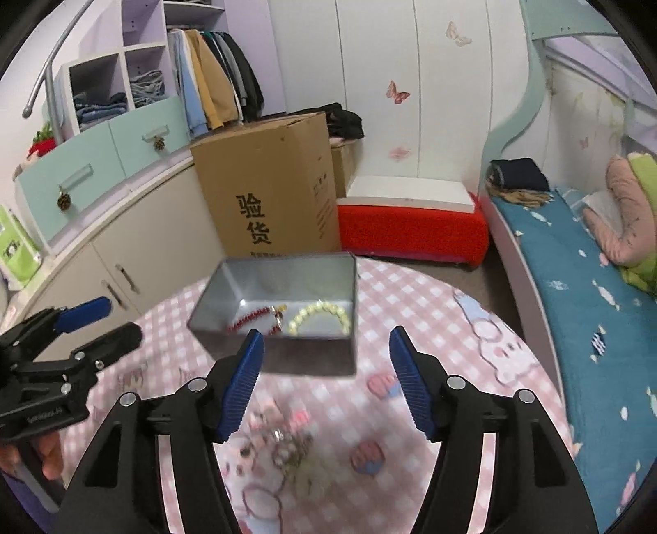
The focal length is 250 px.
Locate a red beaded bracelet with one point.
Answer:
(257,318)

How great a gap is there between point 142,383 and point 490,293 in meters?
1.40

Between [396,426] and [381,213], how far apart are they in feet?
3.58

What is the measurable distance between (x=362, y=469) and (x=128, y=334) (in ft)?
0.62

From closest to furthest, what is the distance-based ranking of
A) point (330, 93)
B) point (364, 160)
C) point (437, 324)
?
point (437, 324), point (330, 93), point (364, 160)

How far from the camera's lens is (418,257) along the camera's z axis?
1279 mm

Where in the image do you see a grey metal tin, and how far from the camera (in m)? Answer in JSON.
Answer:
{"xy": [288, 353], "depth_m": 0.193}

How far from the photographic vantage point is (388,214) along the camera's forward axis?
3.801ft

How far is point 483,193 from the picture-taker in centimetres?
117.1

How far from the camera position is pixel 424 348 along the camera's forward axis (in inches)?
8.87

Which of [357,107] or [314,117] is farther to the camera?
[357,107]

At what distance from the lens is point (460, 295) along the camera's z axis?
0.27 metres

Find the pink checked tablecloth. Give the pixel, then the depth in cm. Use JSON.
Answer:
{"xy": [411, 296], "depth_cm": 27.6}

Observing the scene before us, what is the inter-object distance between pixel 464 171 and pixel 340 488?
153.4 centimetres

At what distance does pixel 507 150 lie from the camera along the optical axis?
3.325 feet

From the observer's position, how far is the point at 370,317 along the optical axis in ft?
0.86

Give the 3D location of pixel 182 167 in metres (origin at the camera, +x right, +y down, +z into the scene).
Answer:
(-0.536, -0.400, 0.794)

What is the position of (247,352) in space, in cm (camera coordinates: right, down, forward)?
(-3.2, 3.3, 9.8)

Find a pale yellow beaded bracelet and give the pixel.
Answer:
(320,316)

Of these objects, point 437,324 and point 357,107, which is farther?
point 357,107

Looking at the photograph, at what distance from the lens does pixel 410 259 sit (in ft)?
4.55
